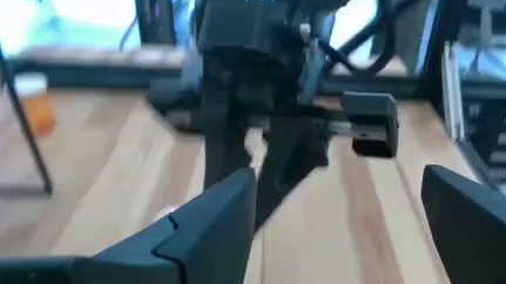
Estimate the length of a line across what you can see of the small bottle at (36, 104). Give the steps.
True size ≈ 8.3 cm
Endpoints: (29, 74), (44, 135)
Apparent size = √((44 − 29)² + (135 − 74)²) = 63 px
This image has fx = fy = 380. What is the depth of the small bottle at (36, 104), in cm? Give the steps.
Distance = focal length × true size ÷ apparent size = 380 × 8.3 ÷ 63 = 50.1 cm
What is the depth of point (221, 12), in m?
0.23
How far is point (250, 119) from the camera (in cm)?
26.5
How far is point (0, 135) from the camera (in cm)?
49.5
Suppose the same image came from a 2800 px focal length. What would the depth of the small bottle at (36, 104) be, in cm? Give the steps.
Distance = focal length × true size ÷ apparent size = 2800 × 8.3 ÷ 63 = 368.9 cm
